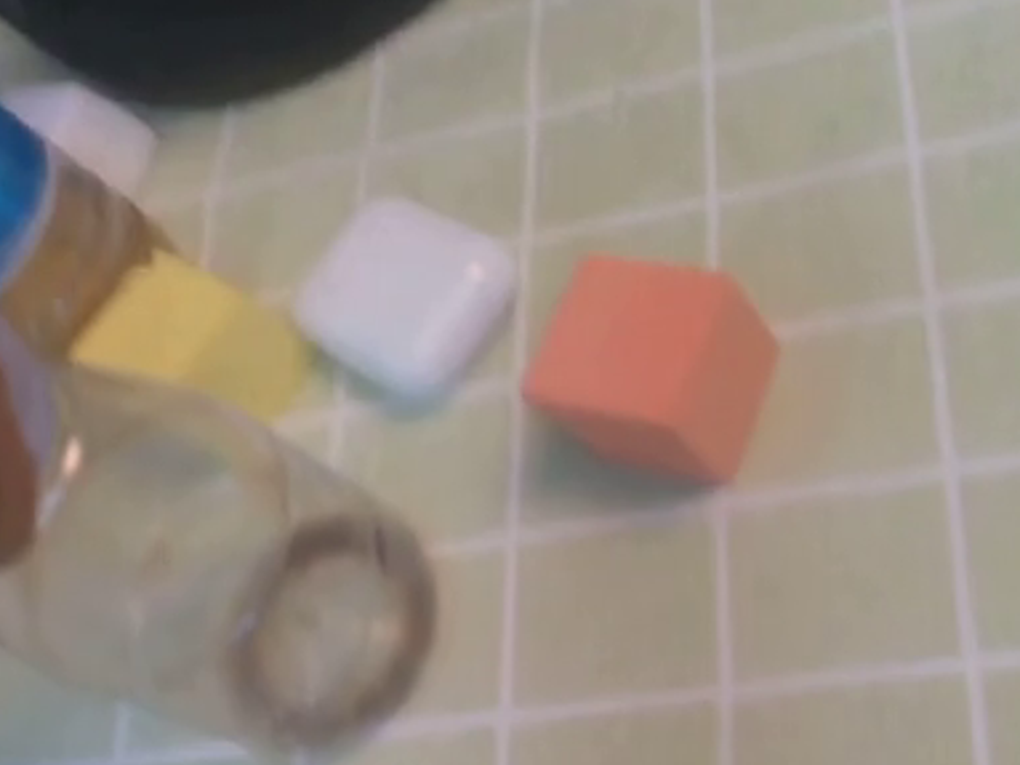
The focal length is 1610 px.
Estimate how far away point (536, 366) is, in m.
0.32
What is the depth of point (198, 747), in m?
0.35
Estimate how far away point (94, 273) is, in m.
0.39
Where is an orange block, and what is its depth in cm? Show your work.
Position in the image: (659, 355)
Opposite edges: (548, 325), (760, 399)
Size in the image = sqrt((760 - 548)^2 + (399 - 325)^2) = 225 px
Physical size ≈ 4.6 cm
Depth = focal length * physical size / size in the image = 1610 * 4.6 / 225 = 32.9 cm
